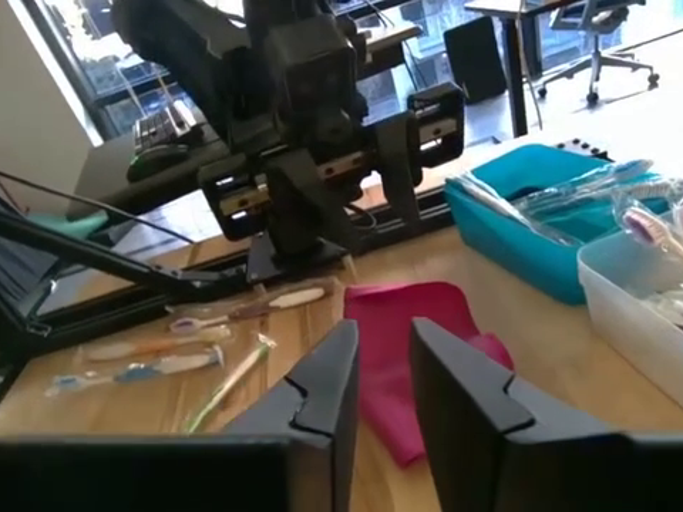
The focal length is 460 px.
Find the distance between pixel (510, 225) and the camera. 39.7 centimeters
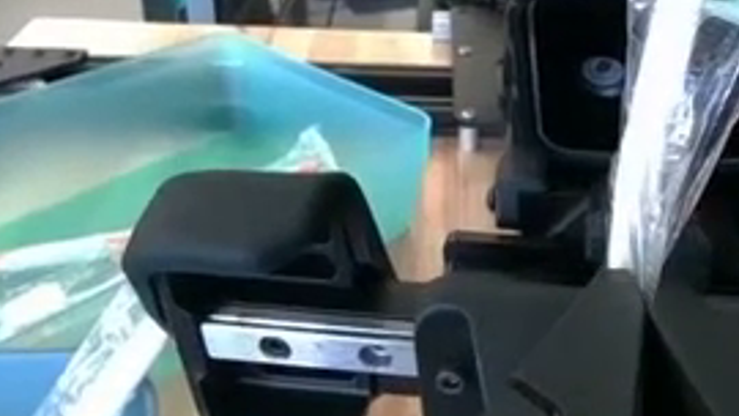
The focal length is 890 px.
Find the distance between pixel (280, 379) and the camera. 19.7 centimeters
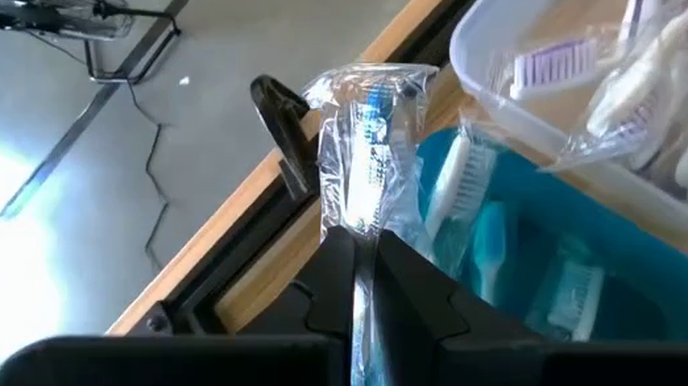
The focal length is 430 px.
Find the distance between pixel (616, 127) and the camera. 12.6 centimeters
